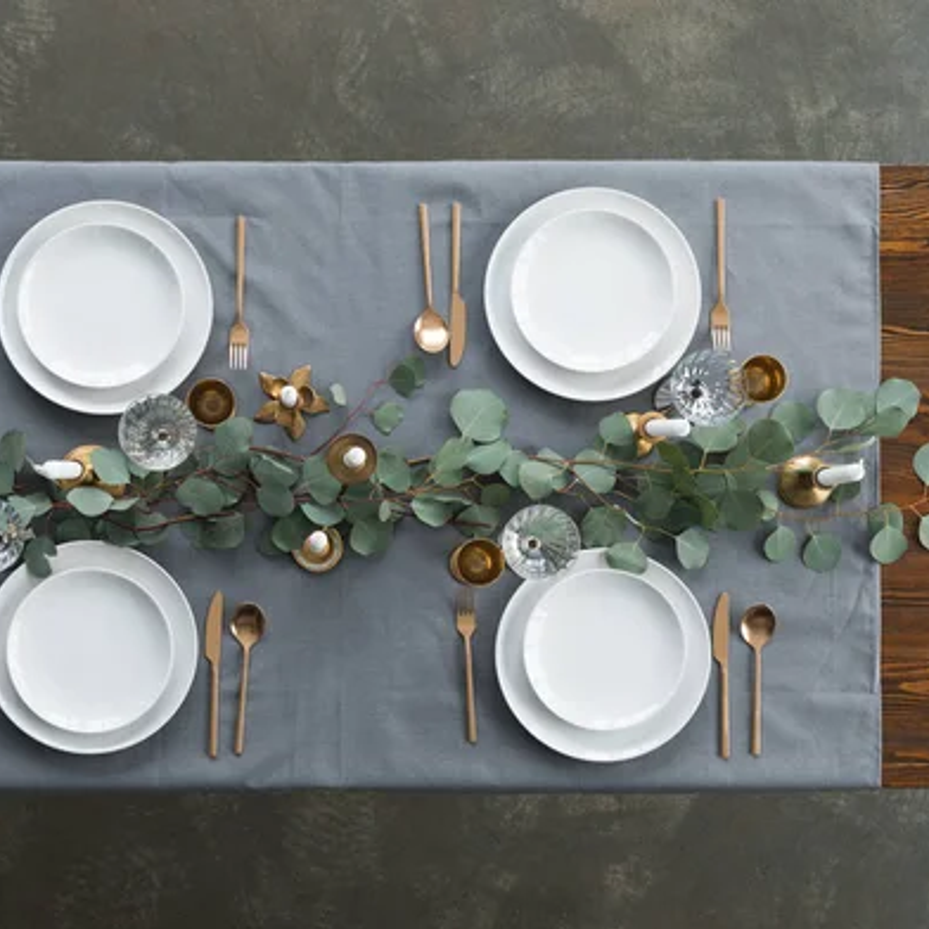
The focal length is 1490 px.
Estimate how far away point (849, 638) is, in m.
1.92
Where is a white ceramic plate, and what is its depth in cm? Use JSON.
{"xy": [174, 626], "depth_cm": 188.1}
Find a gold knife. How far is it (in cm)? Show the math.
Location: (724, 667)
Opposite edges: (721, 593), (726, 759)
Apparent size = √((726 - 721)² + (759 - 593)²) = 166 px
True size ≈ 21.2 cm
Distance from the camera = focal length × true size / apparent size = 1490 × 21.2 / 166 = 190.3 cm
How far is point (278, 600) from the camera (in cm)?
190.8
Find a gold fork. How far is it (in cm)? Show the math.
Location: (240, 321)
Opposite edges: (238, 370), (242, 219)
Apparent size = √((242 - 238)² + (370 - 219)²) = 151 px
True size ≈ 19.6 cm
Distance from the camera = focal length × true size / apparent size = 1490 × 19.6 / 151 = 193.4 cm
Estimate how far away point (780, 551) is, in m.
1.89
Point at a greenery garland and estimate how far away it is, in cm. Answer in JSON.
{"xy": [370, 508], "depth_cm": 185.2}
